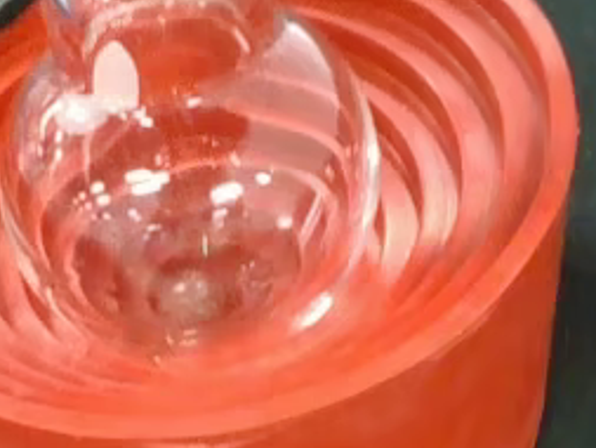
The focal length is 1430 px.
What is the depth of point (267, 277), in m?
0.178
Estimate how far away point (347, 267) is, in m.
0.181
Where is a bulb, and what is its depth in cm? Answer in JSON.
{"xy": [187, 192], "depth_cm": 17.4}
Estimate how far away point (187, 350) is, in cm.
18.1
